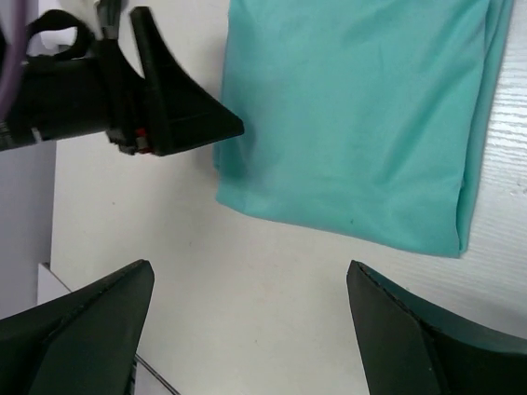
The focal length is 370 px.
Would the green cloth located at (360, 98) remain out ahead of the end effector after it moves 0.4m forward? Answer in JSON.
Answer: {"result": false}
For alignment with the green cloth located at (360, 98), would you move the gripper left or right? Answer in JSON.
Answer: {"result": "right"}
